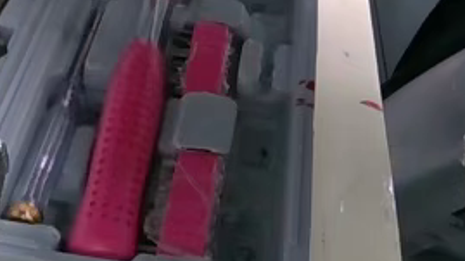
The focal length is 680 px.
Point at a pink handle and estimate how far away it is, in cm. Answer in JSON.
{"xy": [106, 229], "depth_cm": 22.3}
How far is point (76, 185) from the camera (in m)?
0.25
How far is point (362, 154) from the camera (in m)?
0.28
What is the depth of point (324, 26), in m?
0.33
